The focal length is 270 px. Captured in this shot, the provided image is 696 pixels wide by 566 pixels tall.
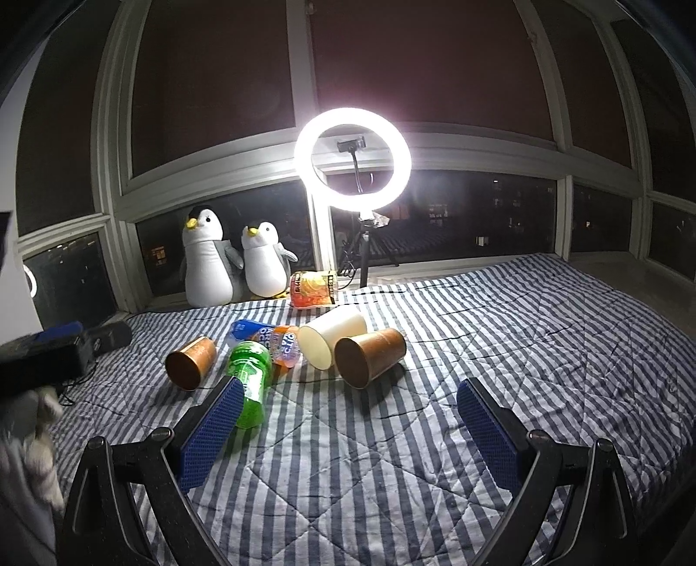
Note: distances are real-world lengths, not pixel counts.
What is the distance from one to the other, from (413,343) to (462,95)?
0.738m

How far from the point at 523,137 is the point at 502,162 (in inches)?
6.43

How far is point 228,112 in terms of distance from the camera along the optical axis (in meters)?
0.558

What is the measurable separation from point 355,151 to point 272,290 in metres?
0.411

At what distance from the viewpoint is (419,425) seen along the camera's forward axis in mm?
271

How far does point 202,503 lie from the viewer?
181mm

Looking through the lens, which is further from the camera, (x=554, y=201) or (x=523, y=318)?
(x=554, y=201)

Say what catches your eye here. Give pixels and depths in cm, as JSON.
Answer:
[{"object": "blue-and-orange packet", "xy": [271, 341], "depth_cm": 38.0}, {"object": "striped quilt", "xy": [348, 470], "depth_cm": 22.7}, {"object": "cream cup", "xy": [331, 335], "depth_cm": 36.6}, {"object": "green bottle", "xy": [250, 381], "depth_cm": 29.6}]

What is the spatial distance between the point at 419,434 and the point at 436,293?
384mm

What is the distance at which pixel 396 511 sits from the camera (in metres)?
0.178

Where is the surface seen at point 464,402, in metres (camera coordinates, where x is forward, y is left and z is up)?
(0.105, -0.051, -0.045)

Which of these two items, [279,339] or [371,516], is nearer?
[371,516]

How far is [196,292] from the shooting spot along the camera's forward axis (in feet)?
2.093

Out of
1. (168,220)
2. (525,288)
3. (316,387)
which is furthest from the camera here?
(168,220)

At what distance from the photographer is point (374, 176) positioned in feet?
2.104

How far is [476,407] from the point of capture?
92 mm

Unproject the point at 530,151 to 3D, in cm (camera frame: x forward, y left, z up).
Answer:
(59.9, -56.6, 46.5)

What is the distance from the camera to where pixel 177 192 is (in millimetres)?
614
